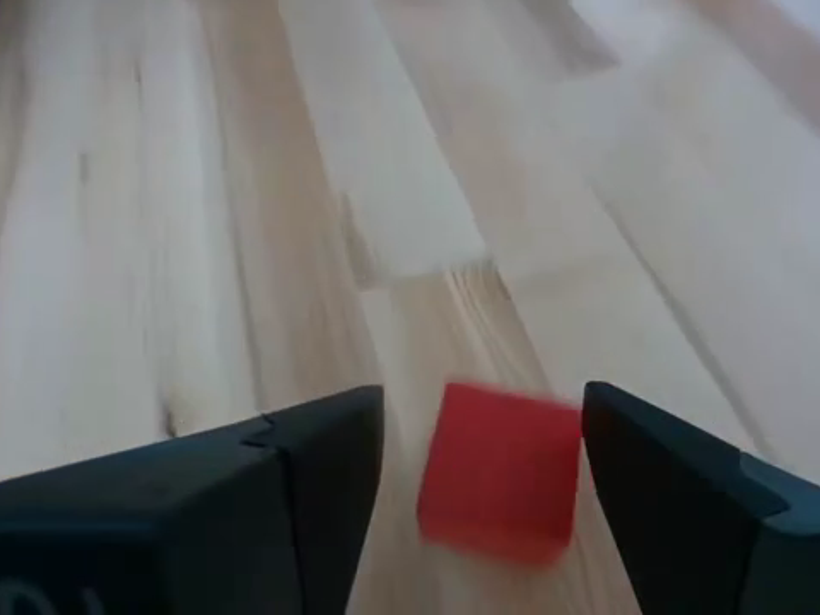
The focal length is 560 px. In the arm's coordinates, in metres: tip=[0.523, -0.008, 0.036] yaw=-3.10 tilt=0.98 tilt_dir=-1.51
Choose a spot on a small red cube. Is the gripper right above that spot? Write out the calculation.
Small red cube: at (501, 479)
Spot straight below the gripper: (480, 432)
Gap right in the picture ≈ 0.004 m
Gap up in the picture ≈ -0.010 m
Picture right, in the arm's axes = (cos(yaw), sin(yaw)) = (cos(-3.10), sin(-3.10)) = (-0.999, -0.042)
Picture up, in the arm's axes = (-sin(yaw), cos(yaw)) = (0.042, -0.999)
Move = gap right · picture right + gap up · picture up = 0.004 · (-0.999, -0.042) + (-0.010) · (0.042, -0.999) = (-0.004, 0.010) m
New position = tip + move = (0.523, -0.008) + (-0.004, 0.010) = (0.519, 0.002) m
Distance to move = √((-0.004)² + 0.010²) = 0.011 m
Lined up (within 0.02 m)? 0.011 < 0.02, so yes
